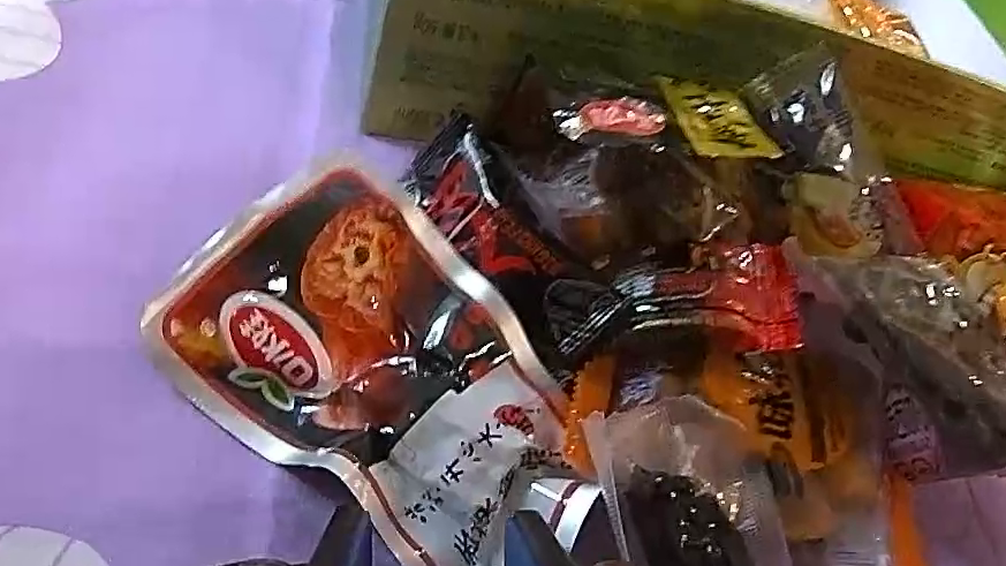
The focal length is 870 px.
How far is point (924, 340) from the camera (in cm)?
17.2
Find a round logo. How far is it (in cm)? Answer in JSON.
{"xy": [299, 336], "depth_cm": 18.5}
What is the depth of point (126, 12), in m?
0.262
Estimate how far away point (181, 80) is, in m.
0.247
